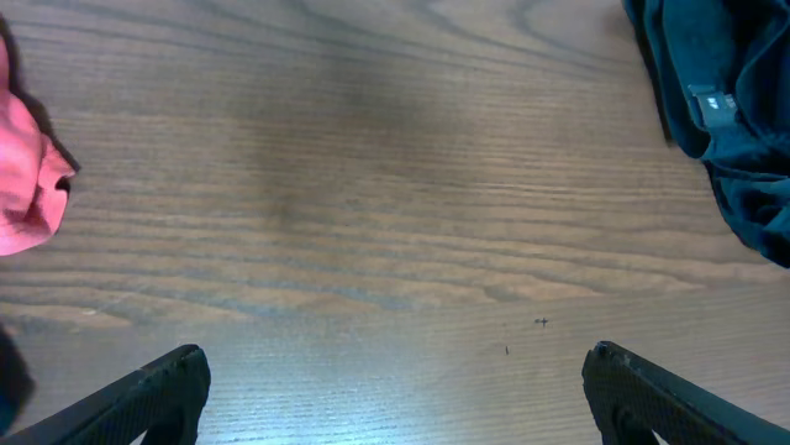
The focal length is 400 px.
1. Do I correct left or right to get aligned with the blue garment seen at (x=714, y=42)?
right
2. Along the gripper's axis, how far is the blue garment seen at (x=714, y=42) ahead of the jaws? (Unit: inches) Just the number.
12.0
